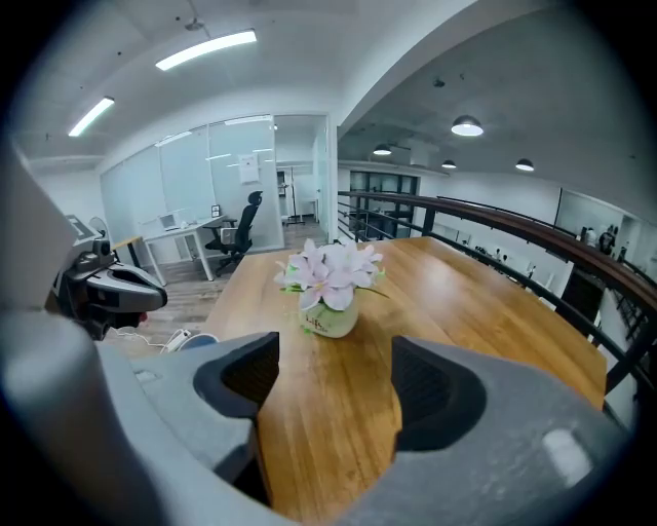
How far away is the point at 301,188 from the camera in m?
4.512

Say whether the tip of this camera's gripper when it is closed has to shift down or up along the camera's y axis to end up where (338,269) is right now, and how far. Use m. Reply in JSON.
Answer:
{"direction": "up", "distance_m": 0.038}

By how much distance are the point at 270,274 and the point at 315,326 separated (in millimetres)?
295

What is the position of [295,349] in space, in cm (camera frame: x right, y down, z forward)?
(-7.0, 17.2, 26.5)

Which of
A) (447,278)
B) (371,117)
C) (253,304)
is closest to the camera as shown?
(253,304)

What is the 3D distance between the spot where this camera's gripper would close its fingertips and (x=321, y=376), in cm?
18.0

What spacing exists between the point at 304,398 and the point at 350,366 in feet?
0.301

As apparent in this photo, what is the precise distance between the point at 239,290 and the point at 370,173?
6230mm

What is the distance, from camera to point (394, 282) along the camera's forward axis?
457 mm

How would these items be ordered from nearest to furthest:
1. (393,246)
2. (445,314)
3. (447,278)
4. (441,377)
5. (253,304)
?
1. (441,377)
2. (445,314)
3. (253,304)
4. (447,278)
5. (393,246)

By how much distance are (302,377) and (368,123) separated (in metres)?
5.652

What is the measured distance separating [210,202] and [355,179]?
15.715 ft

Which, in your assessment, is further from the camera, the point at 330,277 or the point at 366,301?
the point at 366,301

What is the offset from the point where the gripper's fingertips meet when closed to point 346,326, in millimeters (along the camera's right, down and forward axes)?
(34, 74, 172)

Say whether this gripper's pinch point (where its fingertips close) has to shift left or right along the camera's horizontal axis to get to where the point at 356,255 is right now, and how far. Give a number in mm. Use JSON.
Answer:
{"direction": "right", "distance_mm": 43}

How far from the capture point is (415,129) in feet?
11.682

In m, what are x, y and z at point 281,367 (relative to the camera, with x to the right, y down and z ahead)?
(-0.087, 0.189, 0.231)

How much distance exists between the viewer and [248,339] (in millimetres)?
70

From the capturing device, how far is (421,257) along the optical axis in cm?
60.6

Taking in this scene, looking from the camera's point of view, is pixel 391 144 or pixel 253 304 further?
pixel 391 144

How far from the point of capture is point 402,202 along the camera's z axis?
1216 mm

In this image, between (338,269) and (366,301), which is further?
(366,301)

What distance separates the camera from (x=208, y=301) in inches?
57.55

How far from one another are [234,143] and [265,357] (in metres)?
3.214

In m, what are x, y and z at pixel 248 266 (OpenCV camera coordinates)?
(-0.326, 0.030, 0.566)

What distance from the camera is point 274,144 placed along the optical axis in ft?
7.189

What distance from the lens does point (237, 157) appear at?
2115mm
